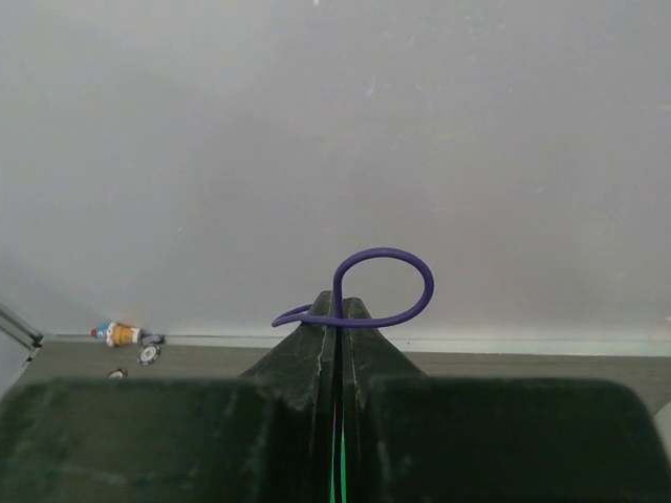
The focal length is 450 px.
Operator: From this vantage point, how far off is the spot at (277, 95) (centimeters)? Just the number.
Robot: 41.1
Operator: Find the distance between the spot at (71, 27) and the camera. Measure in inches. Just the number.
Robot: 15.8
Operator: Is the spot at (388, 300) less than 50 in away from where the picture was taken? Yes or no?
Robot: Yes.
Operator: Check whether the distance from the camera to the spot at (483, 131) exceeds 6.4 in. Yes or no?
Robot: Yes.
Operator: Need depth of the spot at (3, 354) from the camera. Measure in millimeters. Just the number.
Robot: 858
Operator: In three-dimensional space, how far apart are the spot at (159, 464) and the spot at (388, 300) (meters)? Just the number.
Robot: 0.573
